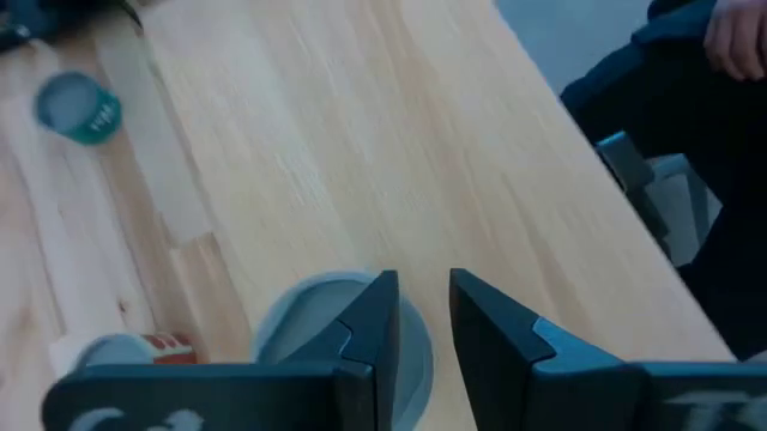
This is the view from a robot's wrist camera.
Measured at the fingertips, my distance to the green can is 41.9 cm.
